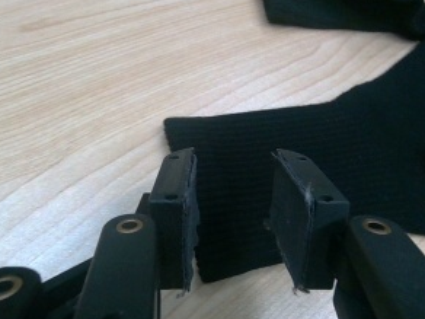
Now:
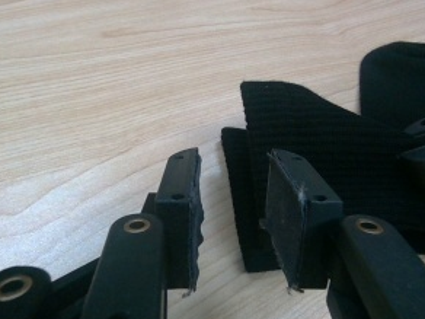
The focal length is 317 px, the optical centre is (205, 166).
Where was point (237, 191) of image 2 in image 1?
hidden
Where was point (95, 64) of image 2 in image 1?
[14, 66]
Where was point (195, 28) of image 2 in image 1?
[129, 8]
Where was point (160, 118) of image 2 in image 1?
[94, 119]
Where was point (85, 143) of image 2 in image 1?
[7, 161]
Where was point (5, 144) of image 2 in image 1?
out of view
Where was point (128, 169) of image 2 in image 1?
[61, 184]
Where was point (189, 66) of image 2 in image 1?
[125, 53]
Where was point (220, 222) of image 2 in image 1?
hidden
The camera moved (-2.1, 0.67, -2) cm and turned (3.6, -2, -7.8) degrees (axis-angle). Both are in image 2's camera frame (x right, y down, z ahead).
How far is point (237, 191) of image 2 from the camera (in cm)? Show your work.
In image 1: hidden, so can't triangulate
Depth ≈ 15.2 cm
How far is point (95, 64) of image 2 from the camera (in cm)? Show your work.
In image 1: (14, 66)
Lens distortion: small
With the camera's turn undone = (14, 66) rotated by (-3.6, 2, 7.8) degrees = (46, 66)
Shift in x = 46 − 95 = -49 px
Pixels from centre = 46 − 205 = -159 px
Depth = (focal length × move right − pixels from centre × move ahead) / shift = (317 × (-2.1) − (-159) × (-2)) / (-49) = (-665.7 − 318) / (-49) = -983.7 / (-49) = 20.1 cm
